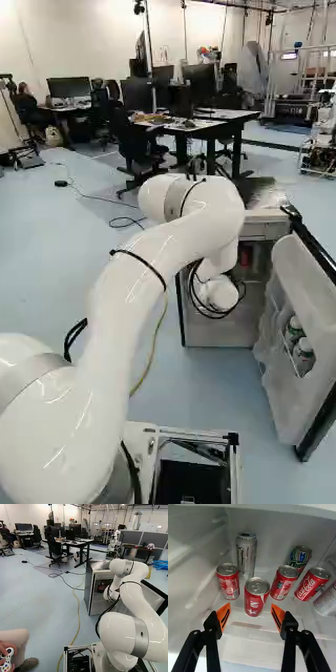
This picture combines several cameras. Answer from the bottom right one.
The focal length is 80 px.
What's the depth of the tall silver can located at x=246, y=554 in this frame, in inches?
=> 10.0 inches
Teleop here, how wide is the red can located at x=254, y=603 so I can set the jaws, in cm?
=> 5.1 centimetres
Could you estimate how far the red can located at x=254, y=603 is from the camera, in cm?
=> 18.8 centimetres
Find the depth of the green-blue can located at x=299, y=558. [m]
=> 0.276 metres
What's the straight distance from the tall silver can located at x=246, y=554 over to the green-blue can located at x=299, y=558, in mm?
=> 176 millimetres
